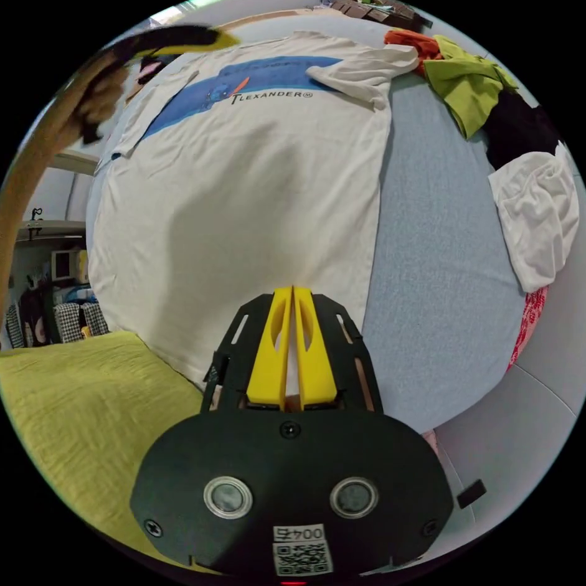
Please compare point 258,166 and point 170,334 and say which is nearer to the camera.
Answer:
point 258,166
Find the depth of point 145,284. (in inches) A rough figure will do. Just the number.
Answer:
9
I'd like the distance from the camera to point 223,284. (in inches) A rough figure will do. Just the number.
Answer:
8
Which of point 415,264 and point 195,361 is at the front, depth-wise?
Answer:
point 415,264
